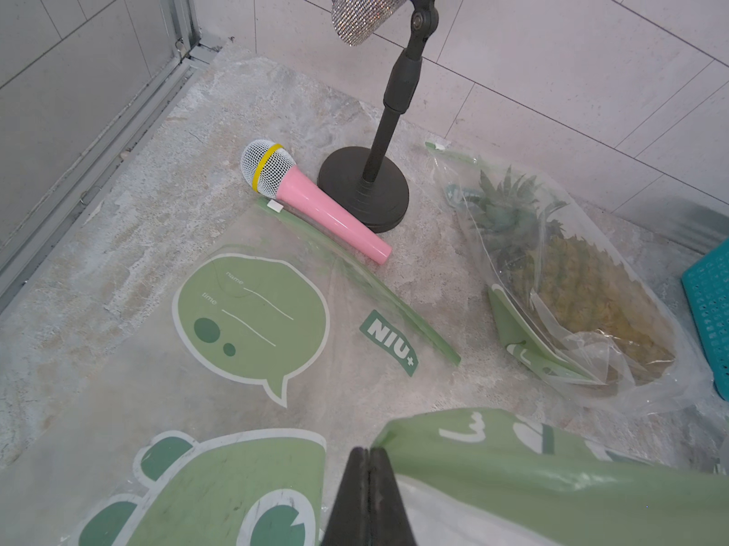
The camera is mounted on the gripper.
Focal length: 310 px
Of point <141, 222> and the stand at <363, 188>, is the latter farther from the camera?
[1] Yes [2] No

1

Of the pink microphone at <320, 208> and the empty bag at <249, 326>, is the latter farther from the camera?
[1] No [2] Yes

1

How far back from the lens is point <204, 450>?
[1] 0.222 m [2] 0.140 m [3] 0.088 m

1

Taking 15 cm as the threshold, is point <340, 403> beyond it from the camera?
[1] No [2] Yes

2

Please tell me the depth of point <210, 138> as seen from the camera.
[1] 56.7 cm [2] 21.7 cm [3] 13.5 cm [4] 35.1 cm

4

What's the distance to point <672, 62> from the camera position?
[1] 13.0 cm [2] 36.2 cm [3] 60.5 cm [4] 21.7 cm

2

